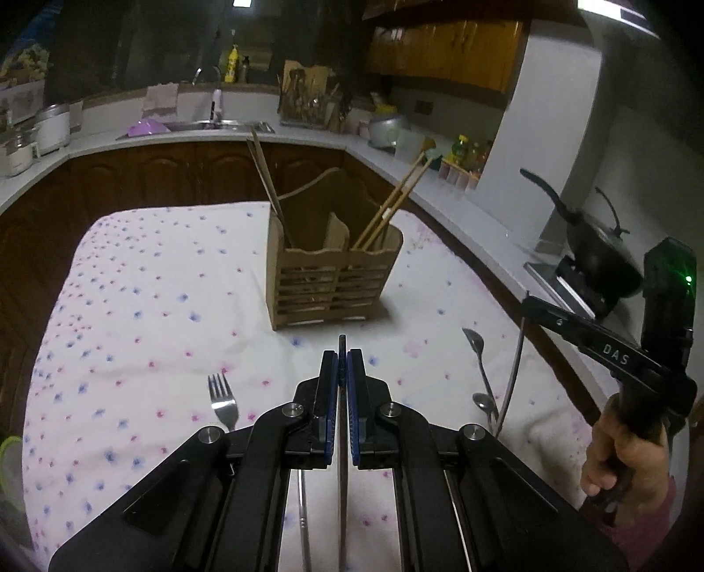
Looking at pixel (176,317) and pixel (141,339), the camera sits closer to pixel (141,339).
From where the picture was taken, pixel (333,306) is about thirty-five centimetres away.
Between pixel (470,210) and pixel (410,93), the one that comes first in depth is pixel (470,210).
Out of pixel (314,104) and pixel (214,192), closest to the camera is pixel (214,192).
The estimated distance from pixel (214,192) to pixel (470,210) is one hundred nine centimetres.
